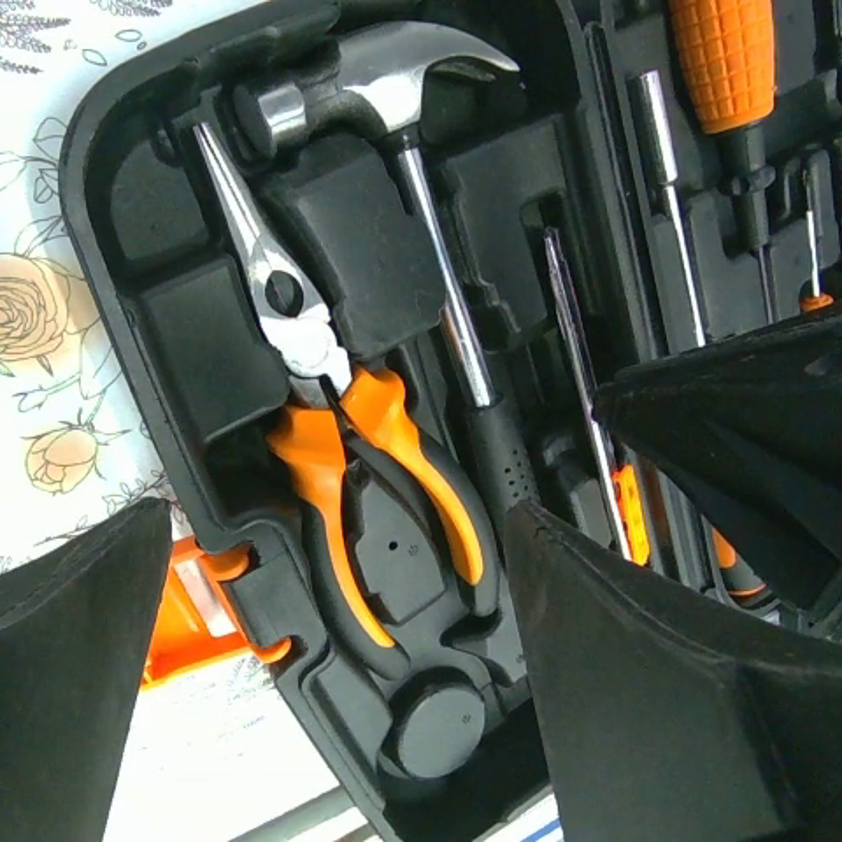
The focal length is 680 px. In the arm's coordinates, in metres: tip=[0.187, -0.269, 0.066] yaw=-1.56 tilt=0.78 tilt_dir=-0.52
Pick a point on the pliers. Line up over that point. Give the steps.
Pliers: at (295, 316)
Going straight down, the gripper lands at: (276, 474)
Gap right in the image ≈ 0.006 m
Gap up in the image ≈ 0.041 m
Image right, in the arm's axes = (cos(yaw), sin(yaw)) = (cos(-1.56), sin(-1.56)) = (0.011, -1.000)
Image up, in the arm's axes = (-sin(yaw), cos(yaw)) = (1.000, 0.011)
Move = gap right × image right + gap up × image up = 0.006 × (0.011, -1.000) + 0.041 × (1.000, 0.011) = (0.041, -0.006) m
New position = tip + move = (0.187, -0.269) + (0.041, -0.006) = (0.228, -0.275) m
Length of the move = √(0.041² + (-0.006)²) = 0.041 m
Lined up before moving (within 0.02 m)? 0.041 ≥ 0.02, so no
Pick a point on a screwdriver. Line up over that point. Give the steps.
Screwdriver: at (723, 35)
Going straight down, the gripper lands at: (276, 474)
Gap right in the image ≈ 0.145 m
Gap up in the image ≈ 0.124 m
Image right, in the arm's axes = (cos(yaw), sin(yaw)) = (cos(-1.56), sin(-1.56)) = (0.011, -1.000)
Image up, in the arm's axes = (-sin(yaw), cos(yaw)) = (1.000, 0.011)
Move = gap right × image right + gap up × image up = 0.145 × (0.011, -1.000) + 0.124 × (1.000, 0.011) = (0.126, -0.144) m
New position = tip + move = (0.187, -0.269) + (0.126, -0.144) = (0.313, -0.413) m
Length of the move = √(0.126² + (-0.144)²) = 0.191 m
Lined up before moving (within 0.02 m)? 0.191 ≥ 0.02, so no
